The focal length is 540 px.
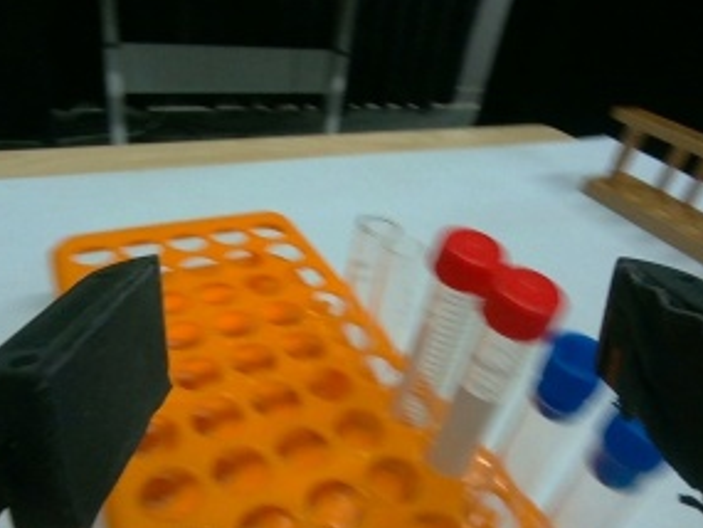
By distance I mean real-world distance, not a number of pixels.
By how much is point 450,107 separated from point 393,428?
2.840 metres

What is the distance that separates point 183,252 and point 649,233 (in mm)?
420

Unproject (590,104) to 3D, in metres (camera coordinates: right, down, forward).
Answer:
(0.583, -0.388, 1.324)

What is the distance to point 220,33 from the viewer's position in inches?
74.47

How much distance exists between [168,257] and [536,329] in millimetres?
183

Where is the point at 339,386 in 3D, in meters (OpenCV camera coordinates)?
(-0.005, 0.048, 0.211)

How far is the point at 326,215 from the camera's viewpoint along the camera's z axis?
16.43 inches

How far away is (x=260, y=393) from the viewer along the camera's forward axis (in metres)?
0.200

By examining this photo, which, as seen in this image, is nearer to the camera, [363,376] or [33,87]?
[363,376]

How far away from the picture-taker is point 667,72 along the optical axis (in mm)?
1140

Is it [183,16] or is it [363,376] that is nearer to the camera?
[363,376]

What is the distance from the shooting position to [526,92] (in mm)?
1501

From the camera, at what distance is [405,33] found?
246.7 centimetres

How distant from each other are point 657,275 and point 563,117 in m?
1.454

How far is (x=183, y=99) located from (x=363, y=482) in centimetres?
225.7

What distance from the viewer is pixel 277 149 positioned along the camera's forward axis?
21.93 inches

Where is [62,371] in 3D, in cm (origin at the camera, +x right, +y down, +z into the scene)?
(-3.5, 1.3, 6.3)

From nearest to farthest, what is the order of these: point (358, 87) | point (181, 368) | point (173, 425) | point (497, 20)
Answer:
1. point (173, 425)
2. point (181, 368)
3. point (358, 87)
4. point (497, 20)

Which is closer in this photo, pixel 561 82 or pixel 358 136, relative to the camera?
pixel 358 136

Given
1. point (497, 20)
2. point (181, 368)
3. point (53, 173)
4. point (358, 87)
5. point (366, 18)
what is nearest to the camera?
point (181, 368)

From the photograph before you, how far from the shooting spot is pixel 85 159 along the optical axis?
1.537ft

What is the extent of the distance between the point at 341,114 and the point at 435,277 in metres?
2.425

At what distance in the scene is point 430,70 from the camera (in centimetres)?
265.5
